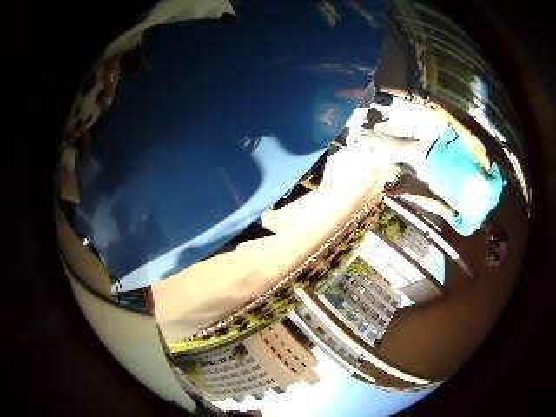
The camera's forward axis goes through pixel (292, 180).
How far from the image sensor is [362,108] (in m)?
0.47

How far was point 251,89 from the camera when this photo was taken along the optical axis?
96 millimetres

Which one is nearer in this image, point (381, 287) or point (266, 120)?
point (266, 120)

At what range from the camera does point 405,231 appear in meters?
5.51

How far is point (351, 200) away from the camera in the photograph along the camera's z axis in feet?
11.81

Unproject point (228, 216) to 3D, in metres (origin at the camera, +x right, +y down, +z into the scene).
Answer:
(-0.078, 0.030, 0.160)

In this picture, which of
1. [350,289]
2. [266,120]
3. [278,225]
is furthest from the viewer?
[350,289]

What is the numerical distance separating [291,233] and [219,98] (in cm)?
247.8

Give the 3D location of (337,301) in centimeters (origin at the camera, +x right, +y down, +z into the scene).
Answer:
(224.2, 493.5, 464.7)

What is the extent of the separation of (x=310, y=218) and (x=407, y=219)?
6.99 metres

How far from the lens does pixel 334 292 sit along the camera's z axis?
16.293 feet

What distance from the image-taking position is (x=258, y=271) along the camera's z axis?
2.43 m

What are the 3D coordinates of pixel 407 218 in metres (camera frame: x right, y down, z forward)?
(6.378, 1.344, 5.419)

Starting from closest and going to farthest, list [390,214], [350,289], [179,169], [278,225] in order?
[179,169]
[278,225]
[350,289]
[390,214]

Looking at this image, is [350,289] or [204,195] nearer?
[204,195]

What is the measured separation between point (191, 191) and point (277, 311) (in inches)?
248.50

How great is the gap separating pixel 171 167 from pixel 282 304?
611.9 centimetres

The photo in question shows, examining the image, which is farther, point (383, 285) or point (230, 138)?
point (383, 285)

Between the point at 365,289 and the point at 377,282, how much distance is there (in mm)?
659

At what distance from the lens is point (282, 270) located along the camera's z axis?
10.449 ft

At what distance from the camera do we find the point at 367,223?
5.73m

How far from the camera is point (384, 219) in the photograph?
6.39 meters

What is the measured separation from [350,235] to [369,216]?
1.64 m
